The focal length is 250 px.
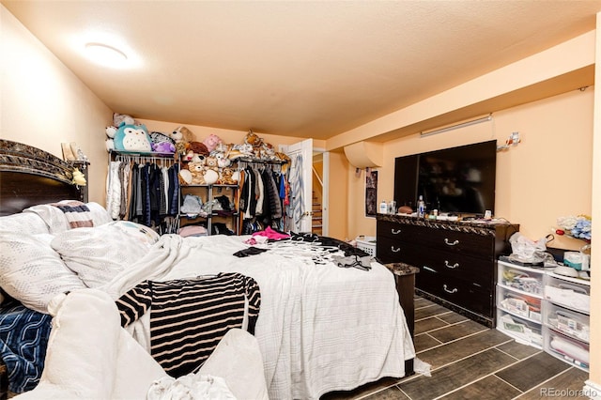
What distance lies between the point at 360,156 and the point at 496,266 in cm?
237

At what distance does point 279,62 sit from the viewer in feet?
6.77

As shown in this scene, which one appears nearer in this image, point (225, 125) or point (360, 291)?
point (360, 291)

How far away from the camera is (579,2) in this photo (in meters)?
1.44

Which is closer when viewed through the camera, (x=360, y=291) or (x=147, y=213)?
(x=360, y=291)

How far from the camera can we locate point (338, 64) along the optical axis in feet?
6.82

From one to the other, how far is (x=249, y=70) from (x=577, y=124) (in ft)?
9.10

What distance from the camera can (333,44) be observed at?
1.82 metres

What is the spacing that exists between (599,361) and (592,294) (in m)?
0.38

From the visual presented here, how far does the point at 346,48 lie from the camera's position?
73.4 inches

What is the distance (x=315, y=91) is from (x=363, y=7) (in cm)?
118

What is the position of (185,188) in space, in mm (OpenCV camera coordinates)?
(-1775, -181, 3934)

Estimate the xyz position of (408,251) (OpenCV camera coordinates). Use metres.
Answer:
(1.33, 0.63, 3.12)

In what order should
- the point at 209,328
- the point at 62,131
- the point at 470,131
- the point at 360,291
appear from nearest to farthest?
the point at 209,328
the point at 360,291
the point at 62,131
the point at 470,131

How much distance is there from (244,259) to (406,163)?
105 inches

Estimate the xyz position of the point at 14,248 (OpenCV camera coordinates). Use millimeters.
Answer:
(-1102, 186, 982)

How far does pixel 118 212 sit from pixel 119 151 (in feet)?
2.53

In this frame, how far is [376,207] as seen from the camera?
4.25 m

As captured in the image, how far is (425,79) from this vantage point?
234 centimetres

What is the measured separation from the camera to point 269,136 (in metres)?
4.48

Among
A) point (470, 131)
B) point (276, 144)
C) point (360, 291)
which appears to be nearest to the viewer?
point (360, 291)

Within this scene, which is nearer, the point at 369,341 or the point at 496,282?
the point at 369,341

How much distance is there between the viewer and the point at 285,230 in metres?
4.19
